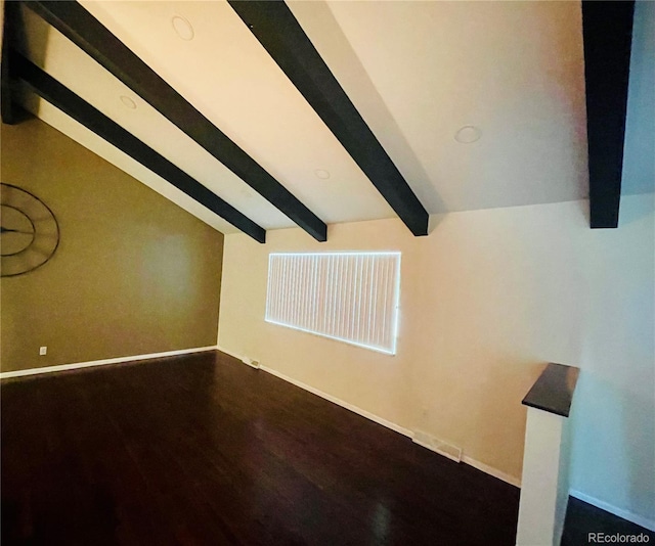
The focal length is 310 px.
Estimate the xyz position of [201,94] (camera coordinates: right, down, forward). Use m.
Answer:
(-1.05, -1.48, 2.59)

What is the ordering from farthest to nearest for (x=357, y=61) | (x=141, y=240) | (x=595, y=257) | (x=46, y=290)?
1. (x=141, y=240)
2. (x=46, y=290)
3. (x=595, y=257)
4. (x=357, y=61)

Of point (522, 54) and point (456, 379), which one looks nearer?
point (522, 54)

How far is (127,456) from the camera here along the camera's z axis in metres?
2.45

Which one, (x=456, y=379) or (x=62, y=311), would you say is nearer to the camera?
(x=456, y=379)

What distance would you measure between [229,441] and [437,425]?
189cm

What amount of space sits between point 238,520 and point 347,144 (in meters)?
2.52

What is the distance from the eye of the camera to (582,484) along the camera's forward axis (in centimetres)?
221

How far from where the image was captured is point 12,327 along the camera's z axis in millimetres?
3949

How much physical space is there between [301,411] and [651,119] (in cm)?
360

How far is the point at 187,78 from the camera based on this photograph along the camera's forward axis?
8.11ft

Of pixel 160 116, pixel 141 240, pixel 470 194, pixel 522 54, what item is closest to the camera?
pixel 522 54

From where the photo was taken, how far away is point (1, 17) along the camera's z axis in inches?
67.6

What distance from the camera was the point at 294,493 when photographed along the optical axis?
216cm

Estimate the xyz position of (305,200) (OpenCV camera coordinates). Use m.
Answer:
(-0.26, -0.85, 3.68)

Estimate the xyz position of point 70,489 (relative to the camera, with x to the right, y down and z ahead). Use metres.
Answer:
(-1.70, 1.43, 2.06)

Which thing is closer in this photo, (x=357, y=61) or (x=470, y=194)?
(x=357, y=61)

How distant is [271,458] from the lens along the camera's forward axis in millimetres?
2553

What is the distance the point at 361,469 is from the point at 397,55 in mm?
2871

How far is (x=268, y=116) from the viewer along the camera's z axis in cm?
253

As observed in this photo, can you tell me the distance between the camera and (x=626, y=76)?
1293 mm

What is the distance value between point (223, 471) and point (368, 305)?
206 cm

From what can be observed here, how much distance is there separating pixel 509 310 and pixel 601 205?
0.95 metres
